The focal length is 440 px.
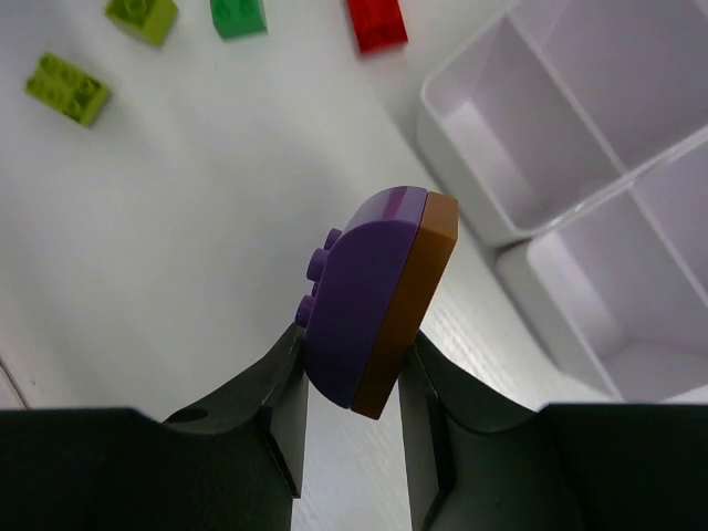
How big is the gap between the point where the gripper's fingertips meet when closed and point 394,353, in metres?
0.034

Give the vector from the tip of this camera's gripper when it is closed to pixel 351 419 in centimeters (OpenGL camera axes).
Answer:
(-0.4, -7.3, -12.7)

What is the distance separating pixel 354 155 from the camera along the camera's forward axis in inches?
11.29

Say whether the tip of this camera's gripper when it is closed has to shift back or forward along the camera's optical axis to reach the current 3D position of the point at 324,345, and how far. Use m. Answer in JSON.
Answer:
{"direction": "back", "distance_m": 0.029}

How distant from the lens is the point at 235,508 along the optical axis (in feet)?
0.203

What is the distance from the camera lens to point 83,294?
29.3cm

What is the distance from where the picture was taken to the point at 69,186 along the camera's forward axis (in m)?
0.298

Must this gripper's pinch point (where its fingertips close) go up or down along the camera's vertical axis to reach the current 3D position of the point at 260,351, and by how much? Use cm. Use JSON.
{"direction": "down", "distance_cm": 3.1}

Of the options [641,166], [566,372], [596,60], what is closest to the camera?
[641,166]

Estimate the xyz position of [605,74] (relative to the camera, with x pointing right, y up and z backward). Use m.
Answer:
(0.133, 0.108, -0.236)

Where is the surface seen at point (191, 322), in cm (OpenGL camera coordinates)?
(-11.2, -3.4, -28.7)

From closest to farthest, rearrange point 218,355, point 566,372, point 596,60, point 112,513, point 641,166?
point 112,513 → point 641,166 → point 596,60 → point 566,372 → point 218,355

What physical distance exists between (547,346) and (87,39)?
0.375m

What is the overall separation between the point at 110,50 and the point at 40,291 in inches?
6.87

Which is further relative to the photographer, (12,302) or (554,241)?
(12,302)

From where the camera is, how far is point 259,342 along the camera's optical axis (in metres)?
0.283

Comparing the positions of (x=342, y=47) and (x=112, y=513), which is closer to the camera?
(x=112, y=513)

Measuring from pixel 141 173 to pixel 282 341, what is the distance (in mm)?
231

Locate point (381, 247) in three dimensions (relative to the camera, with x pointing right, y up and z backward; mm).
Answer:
(5, 6, -105)

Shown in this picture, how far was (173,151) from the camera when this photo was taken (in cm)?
29.5

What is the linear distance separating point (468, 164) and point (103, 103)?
9.93 inches

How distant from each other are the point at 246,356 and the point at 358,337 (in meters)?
0.186

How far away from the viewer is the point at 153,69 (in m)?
0.299

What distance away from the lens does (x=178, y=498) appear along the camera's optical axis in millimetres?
48

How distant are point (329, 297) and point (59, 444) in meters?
0.083

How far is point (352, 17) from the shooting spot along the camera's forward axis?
276mm

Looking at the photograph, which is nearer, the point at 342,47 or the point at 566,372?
the point at 566,372
